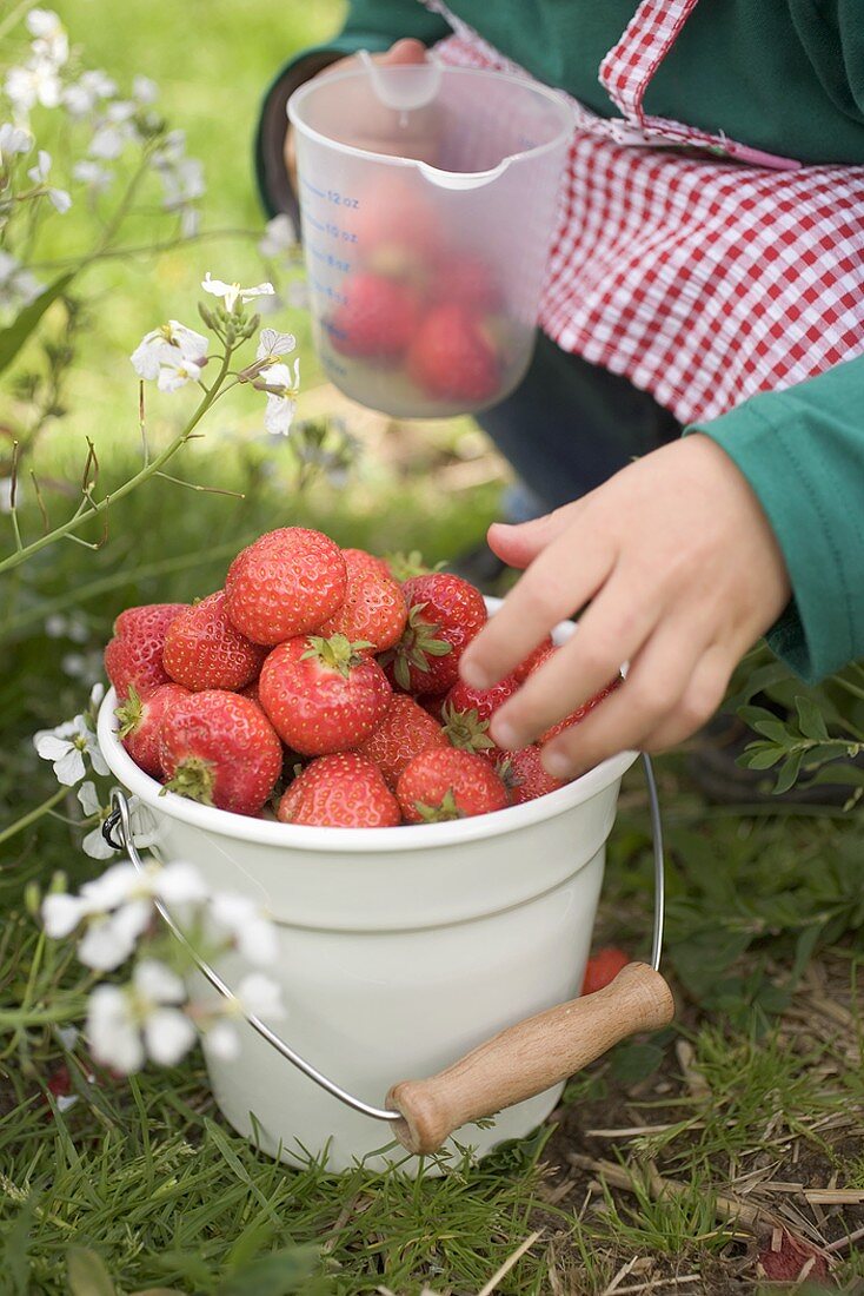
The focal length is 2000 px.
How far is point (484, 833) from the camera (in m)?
0.560
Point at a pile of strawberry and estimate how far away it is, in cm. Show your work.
Pixel: (319, 694)
Edges: (105, 659), (576, 721)
Size in pixels = sqrt((576 - 105)**2 + (721 - 659)**2) = 475 px
True size ~ 14.3 cm
Distance = focal length * true size / size in pixels = 2000 * 14.3 / 475 = 60.2 cm
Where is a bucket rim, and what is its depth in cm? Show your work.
Pixel: (346, 837)
Edges: (113, 774), (615, 781)
Size in pixels = sqrt((615 - 113)**2 + (781 - 774)**2) = 502 px
True size ~ 14.1 cm
Distance = focal length * true size / size in pixels = 2000 * 14.1 / 502 = 56.2 cm
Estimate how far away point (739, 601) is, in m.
0.550
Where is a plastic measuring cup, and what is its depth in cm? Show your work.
Pixel: (427, 230)
Edges: (425, 416), (427, 61)
Size in pixels = sqrt((427 - 425)**2 + (416 - 61)**2) = 355 px
True size ~ 13.3 cm
Distance = focal length * true size / size in pixels = 2000 * 13.3 / 355 = 74.9 cm
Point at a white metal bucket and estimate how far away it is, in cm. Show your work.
Pixel: (394, 946)
Edges: (227, 982), (596, 892)
Size in pixels = sqrt((596 - 227)**2 + (982 - 892)**2) = 380 px
True size ~ 11.3 cm
Distance = focal length * true size / size in pixels = 2000 * 11.3 / 380 = 59.5 cm
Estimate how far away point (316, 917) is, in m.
0.576
